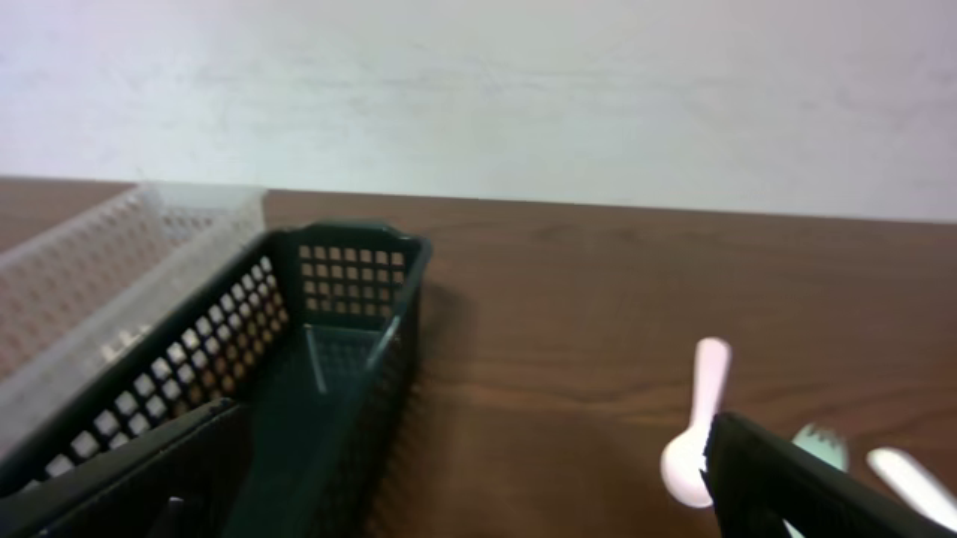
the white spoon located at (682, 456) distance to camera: 29 cm.
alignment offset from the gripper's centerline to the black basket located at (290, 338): 14 cm to the left, 13 cm down.
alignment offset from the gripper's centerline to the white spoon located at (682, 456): 12 cm to the right, 15 cm down.
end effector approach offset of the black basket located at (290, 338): 24 cm.
